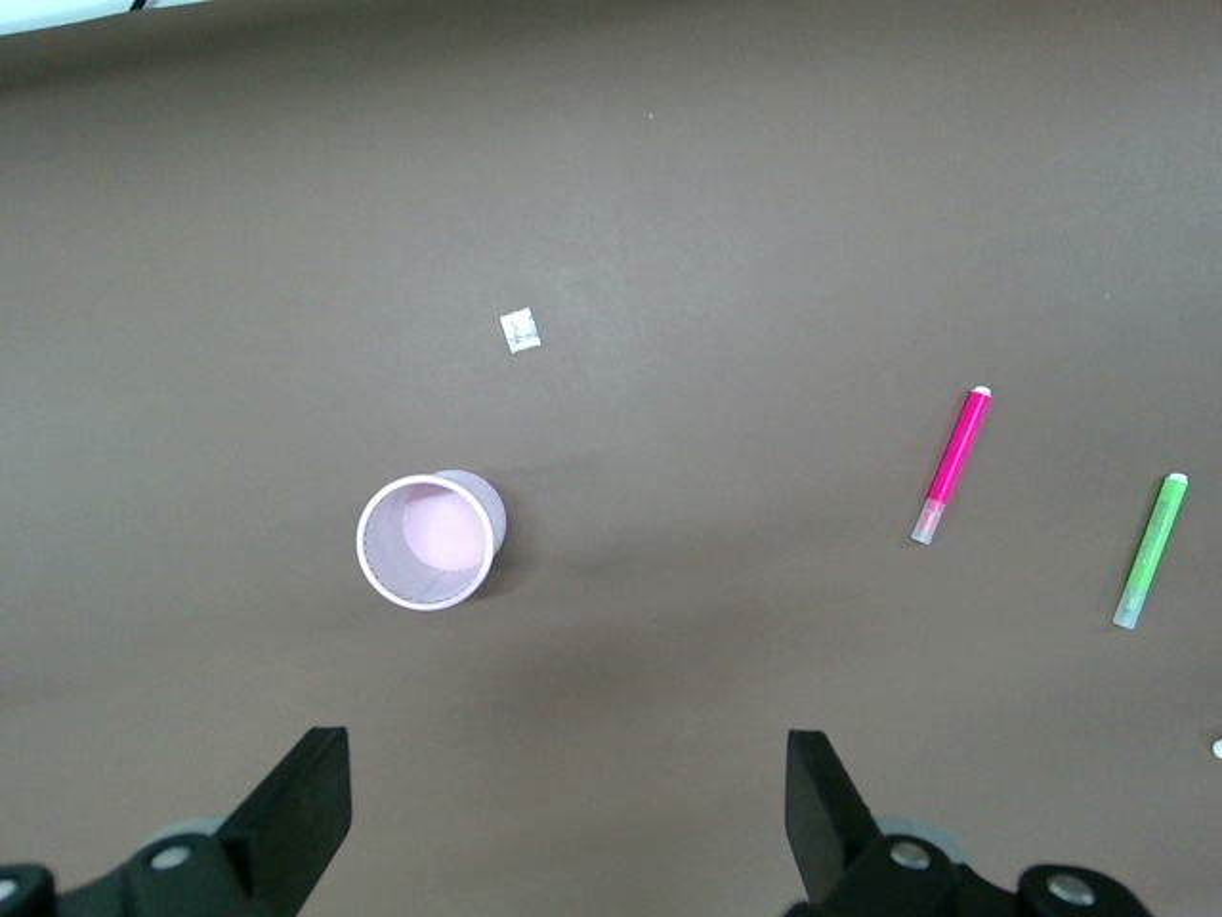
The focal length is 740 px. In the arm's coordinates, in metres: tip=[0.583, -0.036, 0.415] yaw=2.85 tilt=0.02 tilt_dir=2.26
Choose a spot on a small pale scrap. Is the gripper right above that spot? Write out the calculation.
Small pale scrap: at (520, 325)
Going straight down, the gripper lands at: (594, 493)
Error right in the image ≈ -0.054 m
Error up in the image ≈ 0.130 m
Image right, in the arm's axes = (cos(yaw), sin(yaw)) = (cos(2.85), sin(2.85)) = (-0.958, 0.287)
Image up, in the arm's axes = (-sin(yaw), cos(yaw)) = (-0.287, -0.958)
Move = error right * image right + error up * image up = -0.054 * (-0.958, 0.287) + 0.130 * (-0.287, -0.958) = (0.014, -0.140) m
Target = tip + move = (0.583, -0.036) + (0.014, -0.140) = (0.597, -0.176) m
Length of the move = sqrt(0.014^2 + (-0.140)^2) = 0.141 m
Lined up (within 0.02 m)? 0.141 >= 0.02, so no
